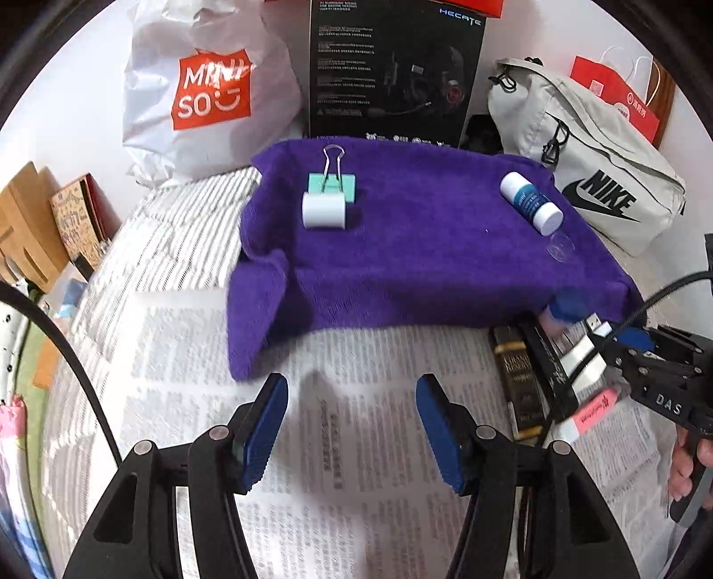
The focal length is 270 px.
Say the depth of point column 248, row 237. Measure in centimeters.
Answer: 15.1 cm.
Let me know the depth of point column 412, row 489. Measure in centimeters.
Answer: 11.2 cm.
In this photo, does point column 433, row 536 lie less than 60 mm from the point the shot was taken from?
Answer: No.
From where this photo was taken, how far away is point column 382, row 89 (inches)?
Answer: 9.9 in.
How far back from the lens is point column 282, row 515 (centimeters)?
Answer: 10.1 cm.
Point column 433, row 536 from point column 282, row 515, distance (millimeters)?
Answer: 74 mm.
